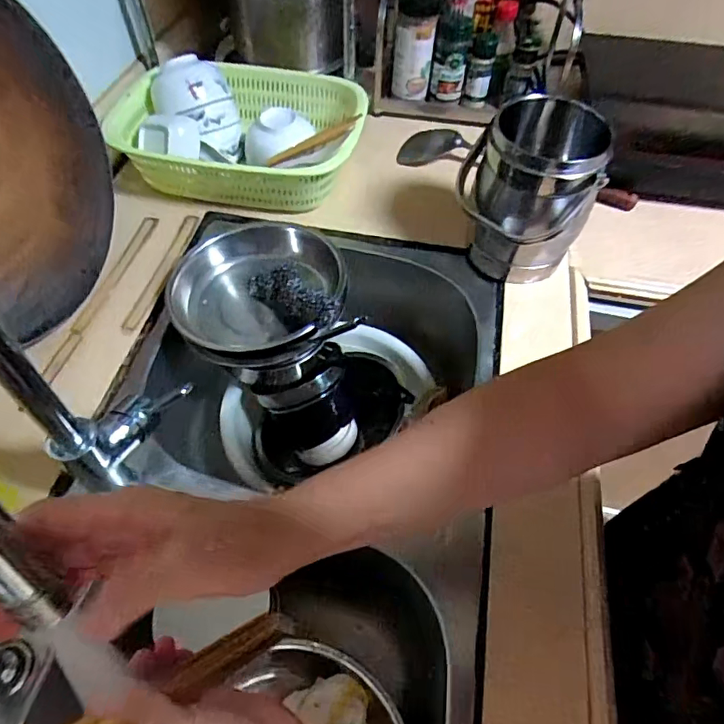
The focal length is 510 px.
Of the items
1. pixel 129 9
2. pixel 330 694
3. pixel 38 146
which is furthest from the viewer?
pixel 129 9

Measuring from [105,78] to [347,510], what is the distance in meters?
0.963

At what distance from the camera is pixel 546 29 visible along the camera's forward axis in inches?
38.91

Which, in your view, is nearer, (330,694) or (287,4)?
(330,694)

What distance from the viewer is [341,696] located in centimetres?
46.1

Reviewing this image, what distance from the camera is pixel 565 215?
1.831 ft

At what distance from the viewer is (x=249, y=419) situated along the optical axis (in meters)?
0.694

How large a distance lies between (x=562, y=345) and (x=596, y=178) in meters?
0.264

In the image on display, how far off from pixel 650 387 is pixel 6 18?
66.3cm

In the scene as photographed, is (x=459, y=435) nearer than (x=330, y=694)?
Yes

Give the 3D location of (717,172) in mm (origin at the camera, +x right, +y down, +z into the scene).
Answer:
(507, -270, 734)

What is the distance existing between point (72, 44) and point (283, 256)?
580 mm

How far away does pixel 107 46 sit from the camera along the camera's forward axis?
84.9 cm

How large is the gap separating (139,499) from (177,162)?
0.554 m

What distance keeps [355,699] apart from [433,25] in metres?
0.906

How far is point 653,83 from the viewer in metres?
0.942

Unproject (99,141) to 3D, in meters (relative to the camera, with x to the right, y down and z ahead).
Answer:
(-0.331, -0.279, 0.649)

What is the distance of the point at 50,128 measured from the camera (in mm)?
583

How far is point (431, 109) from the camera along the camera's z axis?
873 millimetres

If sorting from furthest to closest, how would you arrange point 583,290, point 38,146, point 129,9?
1. point 129,9
2. point 583,290
3. point 38,146

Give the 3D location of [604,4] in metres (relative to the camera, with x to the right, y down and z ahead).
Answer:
(0.404, -0.596, 0.857)

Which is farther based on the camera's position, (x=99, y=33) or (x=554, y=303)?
(x=99, y=33)

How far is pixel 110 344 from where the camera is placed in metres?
0.605
